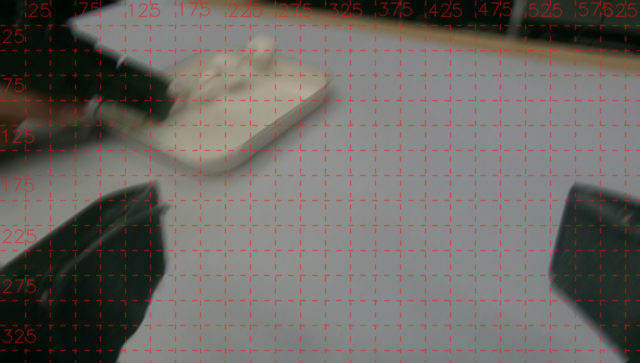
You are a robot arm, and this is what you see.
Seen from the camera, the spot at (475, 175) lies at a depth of 250 mm.
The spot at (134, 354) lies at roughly 172 mm from the camera.
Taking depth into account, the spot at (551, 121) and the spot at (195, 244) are 261 mm apart.
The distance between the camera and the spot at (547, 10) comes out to 1496 mm.
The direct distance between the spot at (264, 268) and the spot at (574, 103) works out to 270 mm.
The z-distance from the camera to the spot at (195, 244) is 219 mm.
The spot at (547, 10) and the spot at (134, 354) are 1778 mm apart.
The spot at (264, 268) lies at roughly 204 mm from the camera.
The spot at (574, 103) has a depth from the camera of 308 mm.
